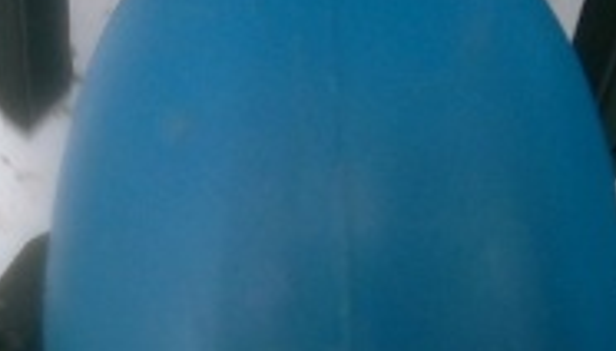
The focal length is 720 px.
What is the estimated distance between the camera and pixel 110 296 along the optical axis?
71mm

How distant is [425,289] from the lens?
0.07 meters

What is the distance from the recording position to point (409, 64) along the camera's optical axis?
0.247 ft

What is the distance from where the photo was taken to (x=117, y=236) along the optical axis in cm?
7.2

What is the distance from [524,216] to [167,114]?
3.7cm

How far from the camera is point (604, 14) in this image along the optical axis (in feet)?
0.43

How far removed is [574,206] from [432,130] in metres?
0.02

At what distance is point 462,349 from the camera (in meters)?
0.07

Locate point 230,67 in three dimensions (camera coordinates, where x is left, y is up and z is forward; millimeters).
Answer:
(8, 11, 75)

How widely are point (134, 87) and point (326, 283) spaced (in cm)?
3.0

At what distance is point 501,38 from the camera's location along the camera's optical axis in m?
0.08

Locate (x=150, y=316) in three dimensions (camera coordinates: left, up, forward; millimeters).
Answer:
(15, -14, 69)

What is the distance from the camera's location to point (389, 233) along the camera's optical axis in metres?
0.07

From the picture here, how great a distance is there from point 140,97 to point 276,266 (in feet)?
0.08

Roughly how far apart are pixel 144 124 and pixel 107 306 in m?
0.02

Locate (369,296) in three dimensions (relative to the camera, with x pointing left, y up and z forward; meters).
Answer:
(-0.006, -0.011, 0.068)

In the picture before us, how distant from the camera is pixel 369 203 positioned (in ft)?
0.23
